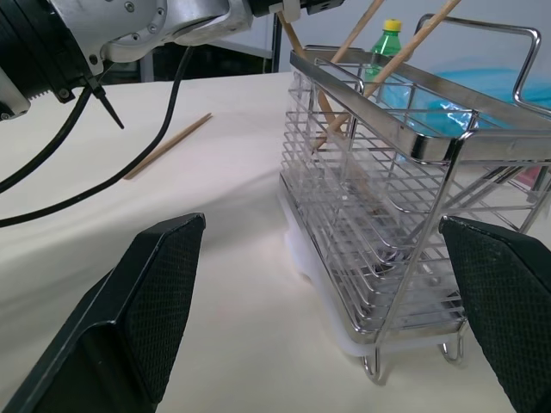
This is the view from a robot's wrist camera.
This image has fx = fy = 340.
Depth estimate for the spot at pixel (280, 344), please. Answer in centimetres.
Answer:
Its depth is about 20.8 centimetres.
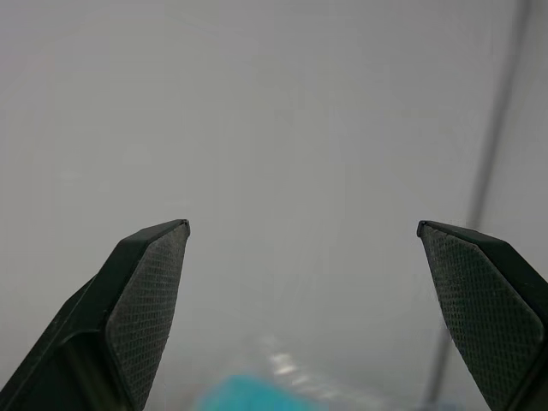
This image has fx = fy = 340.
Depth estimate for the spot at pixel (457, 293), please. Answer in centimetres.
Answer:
Its depth is about 8.7 centimetres.
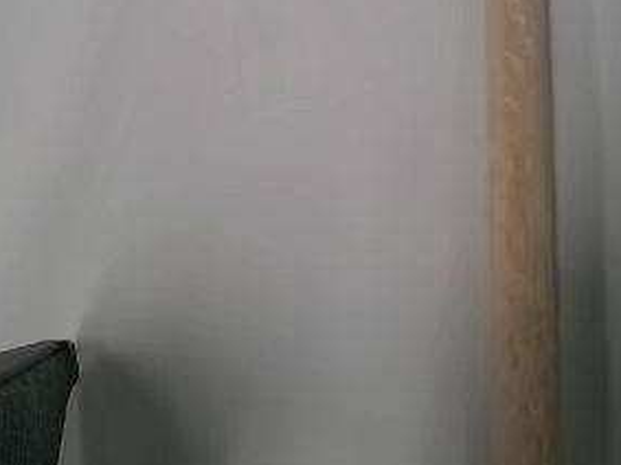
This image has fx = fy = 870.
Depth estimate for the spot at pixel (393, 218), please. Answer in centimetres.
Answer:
Its depth is about 10.4 centimetres.
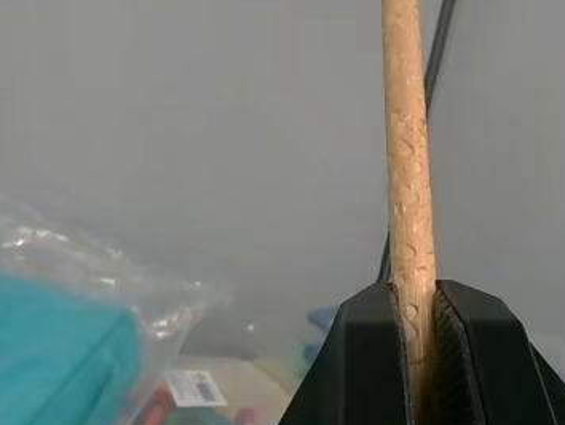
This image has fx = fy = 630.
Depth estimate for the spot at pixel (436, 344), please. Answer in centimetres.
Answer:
Its depth is about 8.4 centimetres.
